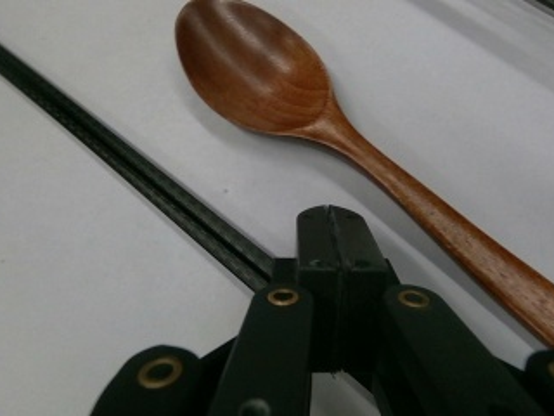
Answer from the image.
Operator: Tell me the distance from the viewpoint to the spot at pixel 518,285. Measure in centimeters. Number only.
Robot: 10.2
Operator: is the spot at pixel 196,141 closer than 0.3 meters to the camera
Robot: Yes
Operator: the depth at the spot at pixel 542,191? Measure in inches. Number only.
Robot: 4.5
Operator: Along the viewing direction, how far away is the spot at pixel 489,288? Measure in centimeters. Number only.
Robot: 10.3
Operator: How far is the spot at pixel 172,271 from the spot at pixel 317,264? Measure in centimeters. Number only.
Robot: 6.0
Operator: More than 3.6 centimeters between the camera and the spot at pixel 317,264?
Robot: Yes
